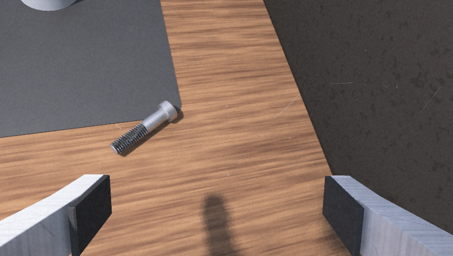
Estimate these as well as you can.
### Figure out the three-component gripper-frame offset to the bolt. In meters, please. Round it.
Left: 0.06 m, then up: 0.00 m, then forward: 0.14 m.

### Figure out the three-component gripper-frame offset to pixel 377,74. In meters, please. Round it.
Right: 0.17 m, then up: 0.04 m, then forward: 0.22 m.

### Figure out the three-component gripper-frame offset to pixel 189,17. In meters, please. Round it.
Left: 0.03 m, then up: 0.11 m, then forward: 0.24 m.

### Figure out the three-component gripper-frame offset to pixel 315,212. In meters, please. Round it.
Right: 0.08 m, then down: 0.07 m, then forward: 0.13 m.

